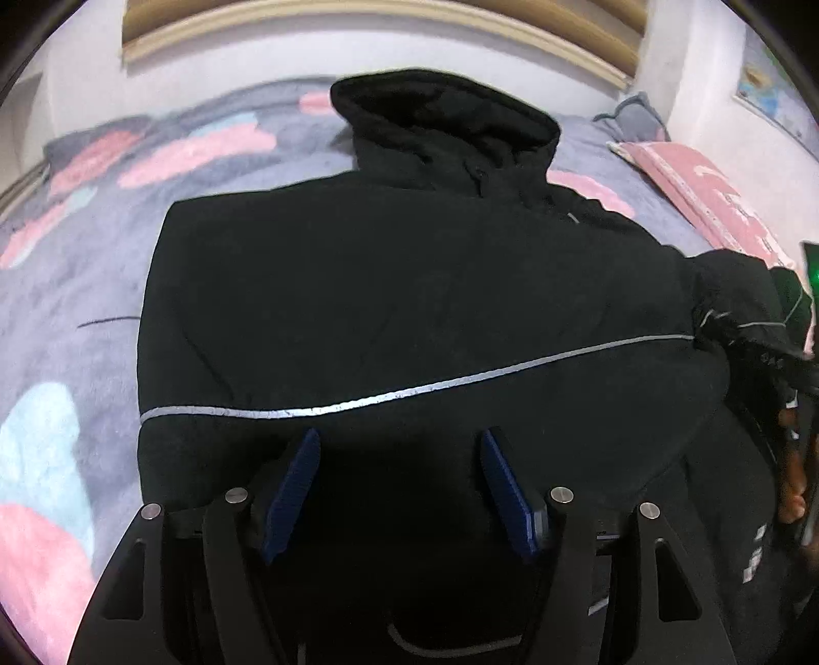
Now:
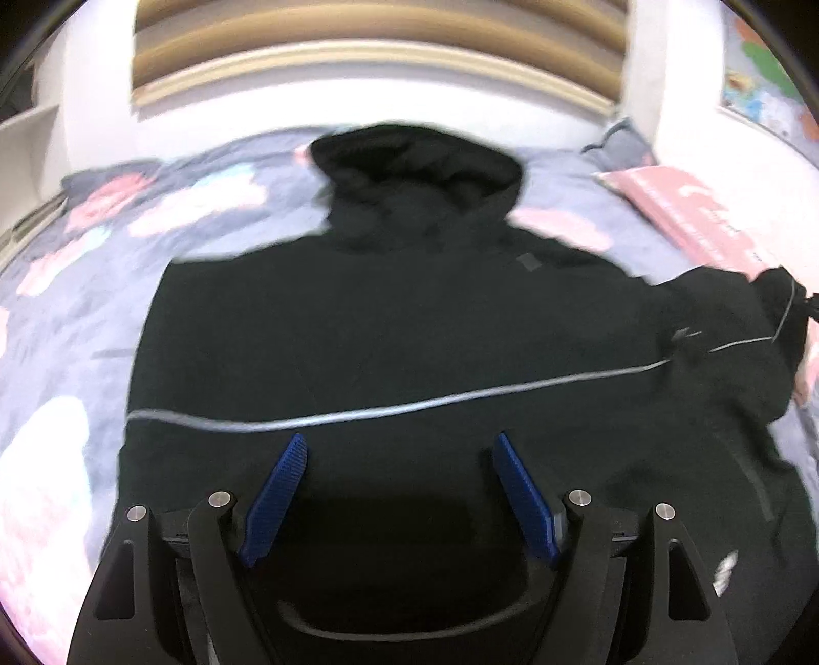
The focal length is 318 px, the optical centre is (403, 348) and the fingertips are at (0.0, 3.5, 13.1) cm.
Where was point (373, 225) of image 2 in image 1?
[407, 170]
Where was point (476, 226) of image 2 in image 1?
[515, 181]
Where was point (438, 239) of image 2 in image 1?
[480, 190]
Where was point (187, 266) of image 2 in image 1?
[196, 203]
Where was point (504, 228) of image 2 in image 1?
[546, 185]
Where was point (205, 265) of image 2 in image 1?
[218, 202]
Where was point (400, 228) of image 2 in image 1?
[437, 176]
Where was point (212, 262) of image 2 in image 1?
[227, 198]
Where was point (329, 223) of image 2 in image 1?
[355, 165]
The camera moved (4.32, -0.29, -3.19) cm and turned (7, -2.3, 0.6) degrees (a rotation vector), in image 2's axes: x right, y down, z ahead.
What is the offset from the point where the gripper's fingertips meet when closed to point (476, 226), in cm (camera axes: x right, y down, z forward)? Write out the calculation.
In image 1: (515, 181)
Lens distortion: too large to triangulate
Estimated depth ≈ 30.1 cm
Right of the camera ≈ 7.4 cm
Down from the camera ≈ -12.5 cm
Offset = (right, down, depth) - fingertips = (7.4, -12.5, 30.1) - (0.0, 3.5, 13.1) = (7.4, -16.0, 17.0) cm
Would closing now pinch that exact spot? no
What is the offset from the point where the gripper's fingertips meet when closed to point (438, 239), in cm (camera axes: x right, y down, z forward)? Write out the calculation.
In image 1: (480, 190)
Lens distortion: too large to triangulate
Estimated depth ≈ 28.1 cm
Right of the camera ≈ 3.3 cm
Down from the camera ≈ -10.1 cm
Offset = (right, down, depth) - fingertips = (3.3, -10.1, 28.1) - (0.0, 3.5, 13.1) = (3.3, -13.6, 15.0) cm
Would closing now pinch that exact spot? no
